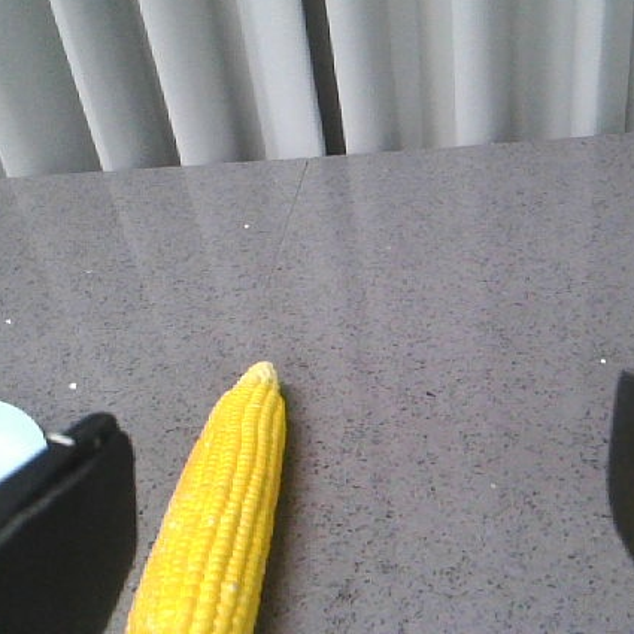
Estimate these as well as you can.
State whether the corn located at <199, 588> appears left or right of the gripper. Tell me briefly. Easy: left.
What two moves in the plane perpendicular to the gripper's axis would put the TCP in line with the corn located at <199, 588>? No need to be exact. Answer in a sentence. Go 7cm to the left and 15cm down.
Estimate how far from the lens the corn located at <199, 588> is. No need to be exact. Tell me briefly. Close to 29cm.
